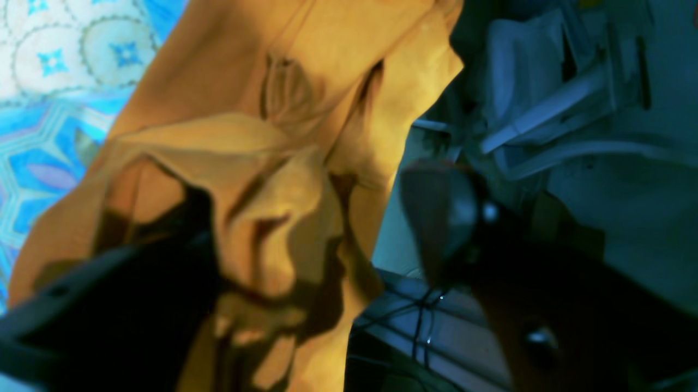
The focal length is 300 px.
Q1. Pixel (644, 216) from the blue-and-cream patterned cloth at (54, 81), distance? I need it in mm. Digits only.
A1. 3109

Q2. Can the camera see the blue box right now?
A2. no

